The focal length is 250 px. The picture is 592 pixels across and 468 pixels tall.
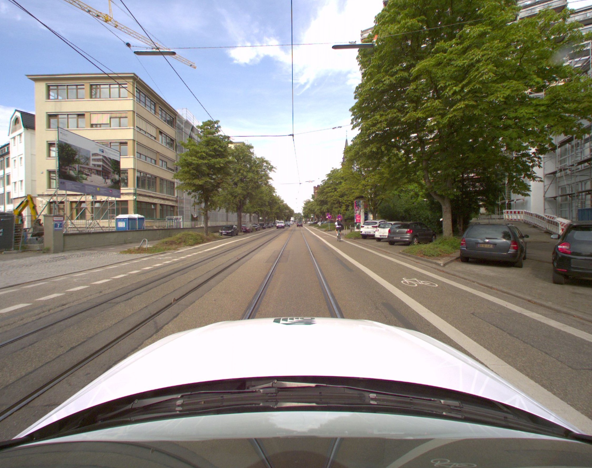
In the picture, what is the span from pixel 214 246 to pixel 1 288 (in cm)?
1105

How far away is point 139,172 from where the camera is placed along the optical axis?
34750 millimetres

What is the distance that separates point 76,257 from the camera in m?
12.1

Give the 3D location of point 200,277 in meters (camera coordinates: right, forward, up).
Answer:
(-2.69, 7.20, -1.19)

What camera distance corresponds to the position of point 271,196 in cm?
6519

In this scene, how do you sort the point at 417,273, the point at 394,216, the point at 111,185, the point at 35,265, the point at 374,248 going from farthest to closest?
the point at 394,216 → the point at 111,185 → the point at 374,248 → the point at 35,265 → the point at 417,273

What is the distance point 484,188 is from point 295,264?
15281 millimetres

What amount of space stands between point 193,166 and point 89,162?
6.87 metres

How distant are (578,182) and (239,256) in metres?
25.6

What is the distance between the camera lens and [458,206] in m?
18.6

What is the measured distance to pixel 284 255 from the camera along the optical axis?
1163 centimetres

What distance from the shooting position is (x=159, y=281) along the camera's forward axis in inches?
264

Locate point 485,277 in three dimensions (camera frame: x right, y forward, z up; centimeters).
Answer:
(502, 692, -113)

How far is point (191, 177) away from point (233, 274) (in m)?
17.5

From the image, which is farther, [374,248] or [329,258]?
[374,248]

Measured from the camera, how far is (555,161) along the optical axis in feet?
72.3

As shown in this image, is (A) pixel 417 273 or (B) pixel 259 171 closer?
(A) pixel 417 273

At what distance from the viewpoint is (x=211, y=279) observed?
700cm

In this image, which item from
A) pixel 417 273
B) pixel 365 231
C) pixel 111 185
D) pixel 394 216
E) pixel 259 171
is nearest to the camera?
pixel 417 273

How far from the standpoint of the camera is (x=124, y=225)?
2054 centimetres

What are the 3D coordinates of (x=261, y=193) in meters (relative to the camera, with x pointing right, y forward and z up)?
(-6.59, 48.05, 7.64)

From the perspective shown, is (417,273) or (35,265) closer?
(417,273)

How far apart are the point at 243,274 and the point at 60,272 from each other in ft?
22.8
